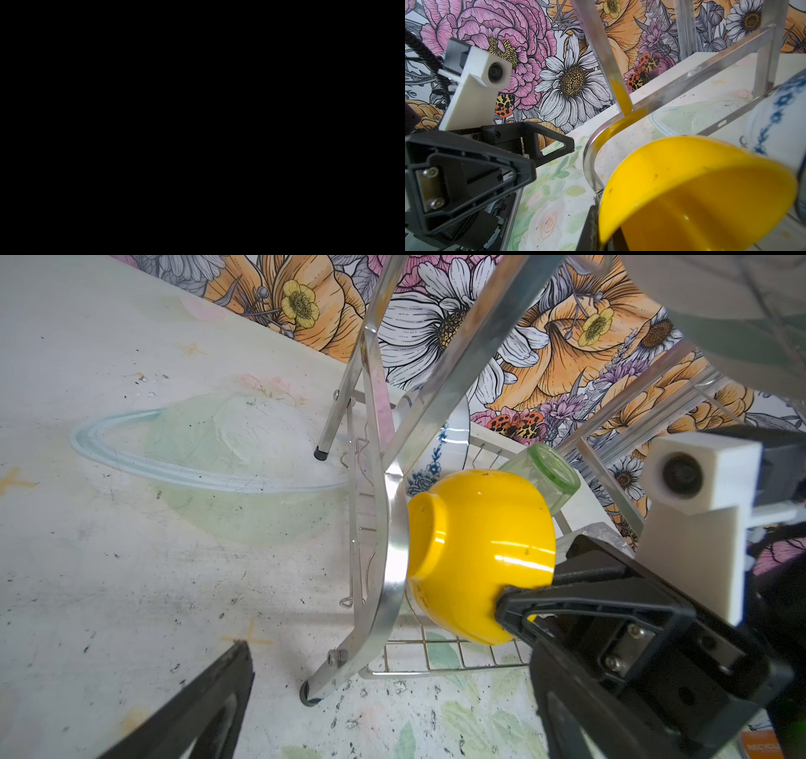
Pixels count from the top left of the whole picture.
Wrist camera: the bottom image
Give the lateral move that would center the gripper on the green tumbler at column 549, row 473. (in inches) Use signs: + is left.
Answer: -6.2
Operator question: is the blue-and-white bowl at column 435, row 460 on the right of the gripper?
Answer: Yes
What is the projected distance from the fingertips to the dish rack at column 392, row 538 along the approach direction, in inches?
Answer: 1.6
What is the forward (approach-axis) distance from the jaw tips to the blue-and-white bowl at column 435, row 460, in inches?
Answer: 6.4
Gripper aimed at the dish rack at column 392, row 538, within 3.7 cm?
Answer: Yes
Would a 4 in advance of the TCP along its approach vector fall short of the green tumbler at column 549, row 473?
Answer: Yes
